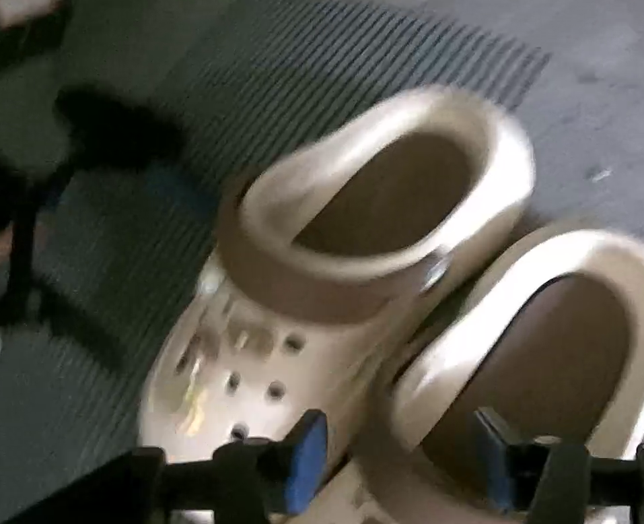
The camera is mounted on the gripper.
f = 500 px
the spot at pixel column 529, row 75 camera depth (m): 0.27
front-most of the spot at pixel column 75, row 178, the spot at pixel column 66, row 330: spot at pixel column 66, row 330
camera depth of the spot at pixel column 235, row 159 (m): 0.32
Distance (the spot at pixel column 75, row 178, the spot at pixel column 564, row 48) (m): 0.37
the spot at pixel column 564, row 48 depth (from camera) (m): 0.28
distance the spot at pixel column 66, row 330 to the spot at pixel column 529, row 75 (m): 0.34
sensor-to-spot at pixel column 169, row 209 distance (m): 0.32
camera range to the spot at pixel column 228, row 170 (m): 0.31
